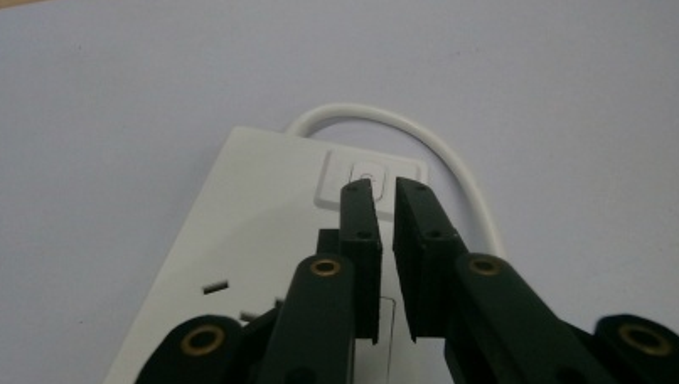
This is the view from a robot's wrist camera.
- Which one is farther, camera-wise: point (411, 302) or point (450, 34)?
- point (450, 34)
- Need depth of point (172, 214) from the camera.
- 15.8 centimeters
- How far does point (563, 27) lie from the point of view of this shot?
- 26.4 centimeters
